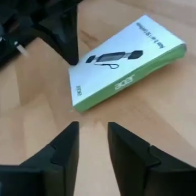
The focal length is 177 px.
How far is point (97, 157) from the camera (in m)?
0.162
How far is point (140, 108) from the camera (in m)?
0.168
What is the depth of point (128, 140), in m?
0.078
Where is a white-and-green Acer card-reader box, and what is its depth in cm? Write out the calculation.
Position in the image: (128, 62)
Opposite edges: (70, 87), (170, 32)
Apparent span = √((170 - 70)² + (87 - 32)²) = 114 px
Real span ≈ 12.2 cm
Depth = focal length · real span / apparent span = 177 · 12.2 / 114 = 18.9 cm
